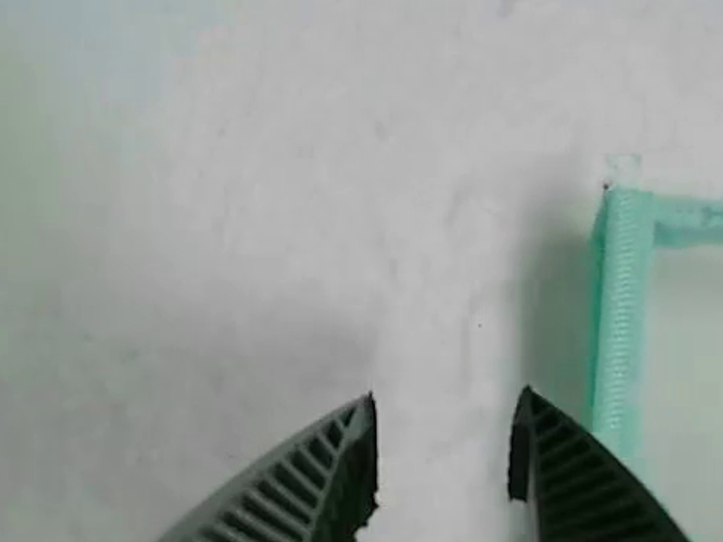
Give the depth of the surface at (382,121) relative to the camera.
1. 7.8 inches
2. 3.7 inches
1

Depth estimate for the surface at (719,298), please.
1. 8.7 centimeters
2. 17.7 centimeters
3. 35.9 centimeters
2

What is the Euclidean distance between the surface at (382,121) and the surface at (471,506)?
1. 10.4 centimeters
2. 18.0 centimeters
1

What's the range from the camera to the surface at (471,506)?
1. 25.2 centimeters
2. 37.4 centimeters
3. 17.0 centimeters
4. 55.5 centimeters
3

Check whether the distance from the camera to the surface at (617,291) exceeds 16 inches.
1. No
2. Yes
1

